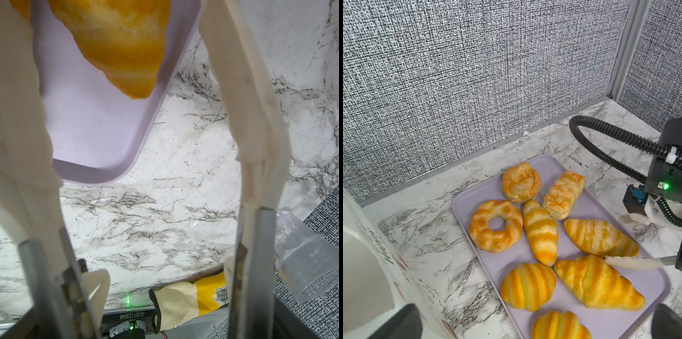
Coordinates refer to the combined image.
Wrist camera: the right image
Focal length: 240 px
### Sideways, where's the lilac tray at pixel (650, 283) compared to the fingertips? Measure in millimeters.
From here, 214 millimeters to the right.

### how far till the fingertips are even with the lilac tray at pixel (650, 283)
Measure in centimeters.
The lilac tray at pixel (650, 283) is 23.9 centimeters ahead.

